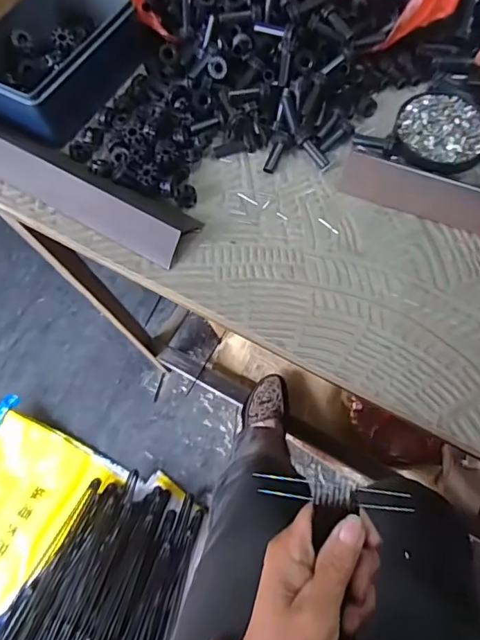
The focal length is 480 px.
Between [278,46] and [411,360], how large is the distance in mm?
298

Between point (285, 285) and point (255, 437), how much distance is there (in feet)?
1.431

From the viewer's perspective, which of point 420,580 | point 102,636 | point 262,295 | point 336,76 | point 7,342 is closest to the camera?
point 262,295

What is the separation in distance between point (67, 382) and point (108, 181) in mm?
928

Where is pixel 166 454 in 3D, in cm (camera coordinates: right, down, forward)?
(-16.3, 30.1, 115.1)

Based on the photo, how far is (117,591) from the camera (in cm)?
102.9

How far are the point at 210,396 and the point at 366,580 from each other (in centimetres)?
89.8

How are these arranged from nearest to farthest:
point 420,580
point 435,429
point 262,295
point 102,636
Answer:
point 435,429 → point 262,295 → point 420,580 → point 102,636

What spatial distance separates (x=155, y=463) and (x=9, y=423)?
35.8cm

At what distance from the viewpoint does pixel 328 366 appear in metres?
0.348

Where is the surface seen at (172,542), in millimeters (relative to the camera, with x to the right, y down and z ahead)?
(-135, 453, 1055)

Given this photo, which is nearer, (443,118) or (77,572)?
(443,118)

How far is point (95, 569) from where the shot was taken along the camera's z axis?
105.2 centimetres

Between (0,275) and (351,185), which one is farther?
(0,275)

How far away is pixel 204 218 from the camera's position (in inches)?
15.94

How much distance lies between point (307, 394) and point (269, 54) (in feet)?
2.491

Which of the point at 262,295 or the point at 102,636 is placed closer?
the point at 262,295

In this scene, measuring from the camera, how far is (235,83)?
1.401ft

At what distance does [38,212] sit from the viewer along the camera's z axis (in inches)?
16.66

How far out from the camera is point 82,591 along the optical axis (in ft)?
3.418

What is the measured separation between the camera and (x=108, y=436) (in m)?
1.201

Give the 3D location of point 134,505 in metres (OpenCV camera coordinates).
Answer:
(-0.220, 0.390, 1.093)

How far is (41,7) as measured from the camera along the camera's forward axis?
45.8 cm
